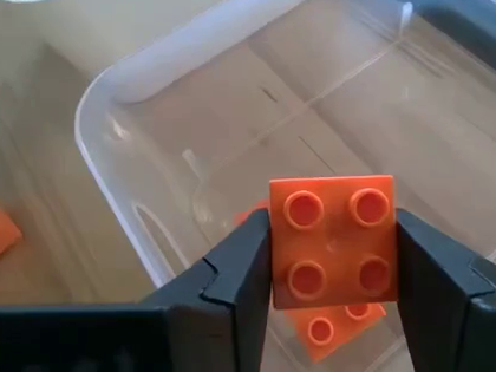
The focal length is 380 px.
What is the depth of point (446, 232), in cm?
17.8
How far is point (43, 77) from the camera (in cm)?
24.5
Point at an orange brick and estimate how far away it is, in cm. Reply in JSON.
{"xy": [328, 325], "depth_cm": 13.9}
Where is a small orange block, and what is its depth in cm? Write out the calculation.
Position in the image: (331, 211)
Endpoints: (330, 178), (336, 304)
Apparent size = sqrt((336 - 330)**2 + (304 - 178)**2) = 126 px
Physical size ~ 2.9 cm
Depth = focal length * physical size / apparent size = 380 * 2.9 / 126 = 8.7 cm
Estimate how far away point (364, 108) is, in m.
0.213
